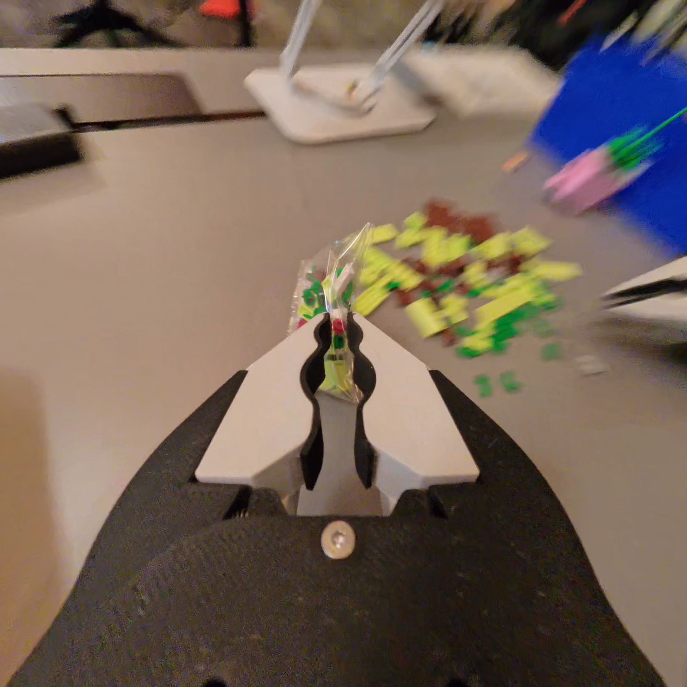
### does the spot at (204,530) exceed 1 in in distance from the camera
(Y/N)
Y

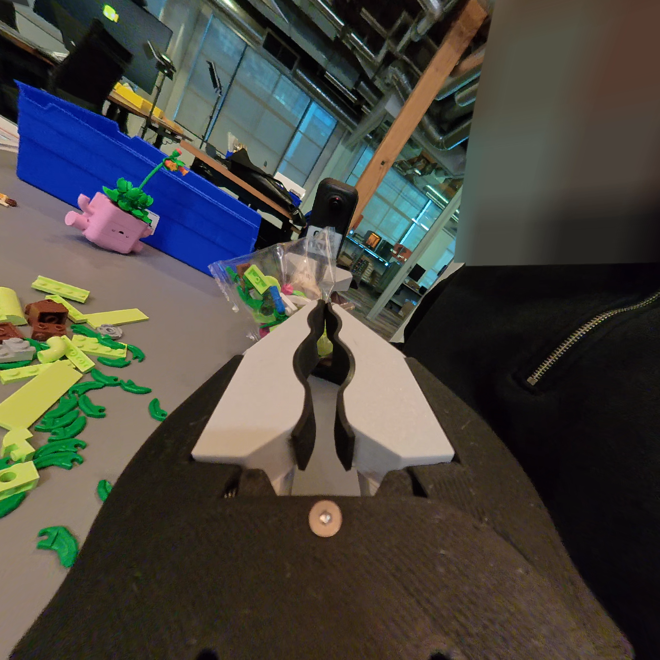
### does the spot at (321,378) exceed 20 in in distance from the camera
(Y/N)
N

